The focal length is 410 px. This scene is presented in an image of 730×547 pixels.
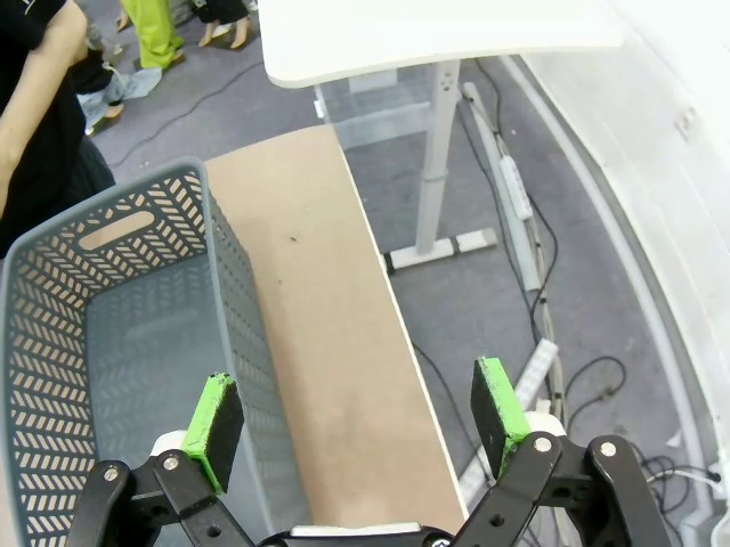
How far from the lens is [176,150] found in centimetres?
164.1

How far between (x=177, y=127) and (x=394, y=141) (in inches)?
39.46

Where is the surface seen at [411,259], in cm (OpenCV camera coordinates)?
(15.0, -8.1, 133.0)

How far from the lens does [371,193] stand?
1476 millimetres

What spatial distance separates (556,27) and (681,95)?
26.38 inches

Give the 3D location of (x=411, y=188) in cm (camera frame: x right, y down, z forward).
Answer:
(16.9, -34.7, 147.4)

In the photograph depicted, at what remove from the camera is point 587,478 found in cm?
8.1

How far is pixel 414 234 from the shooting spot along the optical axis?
139.5cm

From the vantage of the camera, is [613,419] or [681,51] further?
[613,419]

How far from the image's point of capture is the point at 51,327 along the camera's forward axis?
0.321 m

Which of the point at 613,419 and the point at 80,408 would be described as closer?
the point at 80,408

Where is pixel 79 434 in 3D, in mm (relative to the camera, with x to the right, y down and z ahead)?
(-271, 143, 311)

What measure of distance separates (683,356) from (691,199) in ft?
1.719

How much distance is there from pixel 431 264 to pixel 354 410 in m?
1.060

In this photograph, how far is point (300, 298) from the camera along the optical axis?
374mm

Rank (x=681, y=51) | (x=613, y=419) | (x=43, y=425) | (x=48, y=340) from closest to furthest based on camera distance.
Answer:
(x=43, y=425), (x=48, y=340), (x=681, y=51), (x=613, y=419)

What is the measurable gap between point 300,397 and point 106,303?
23.8 cm

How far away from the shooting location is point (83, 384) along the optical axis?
347 millimetres

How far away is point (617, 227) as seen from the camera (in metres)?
1.334

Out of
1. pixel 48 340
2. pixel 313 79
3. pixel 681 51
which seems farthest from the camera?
pixel 681 51

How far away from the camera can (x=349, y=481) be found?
310 mm

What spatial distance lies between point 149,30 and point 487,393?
223.5cm

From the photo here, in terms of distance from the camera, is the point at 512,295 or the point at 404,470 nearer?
the point at 404,470
